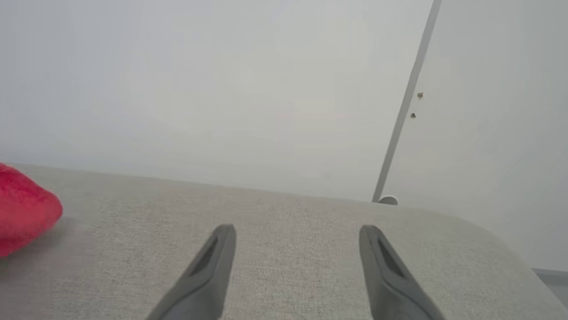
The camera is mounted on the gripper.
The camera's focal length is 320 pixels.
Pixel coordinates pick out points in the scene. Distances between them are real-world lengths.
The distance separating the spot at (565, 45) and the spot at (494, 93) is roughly 13.7 centimeters.
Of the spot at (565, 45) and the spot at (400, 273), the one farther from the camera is the spot at (565, 45).
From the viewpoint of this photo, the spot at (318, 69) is 51.0 centimeters away.
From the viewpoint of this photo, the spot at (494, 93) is 58.0 centimeters away.
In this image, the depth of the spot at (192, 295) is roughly 7.9 centimeters.
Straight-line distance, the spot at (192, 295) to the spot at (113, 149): 54.9 centimeters.
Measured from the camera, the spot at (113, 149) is 55.4 centimeters away.
